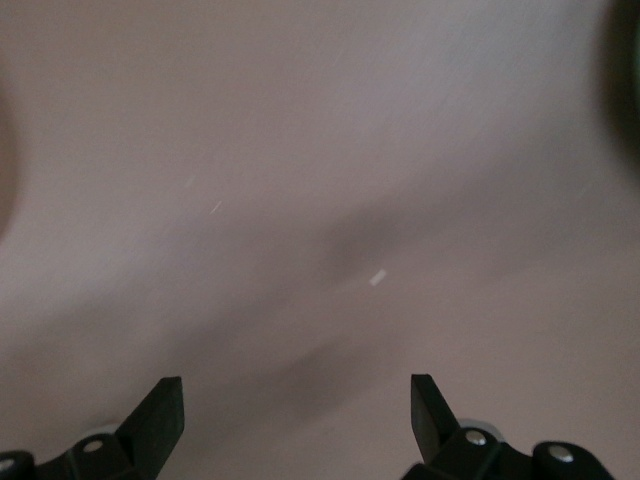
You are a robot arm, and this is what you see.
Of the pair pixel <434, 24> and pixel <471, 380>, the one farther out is pixel <471, 380>.
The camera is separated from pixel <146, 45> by 22 centimetres.
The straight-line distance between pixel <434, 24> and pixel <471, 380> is 22 centimetres.
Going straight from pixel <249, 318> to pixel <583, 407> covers 23 centimetres.
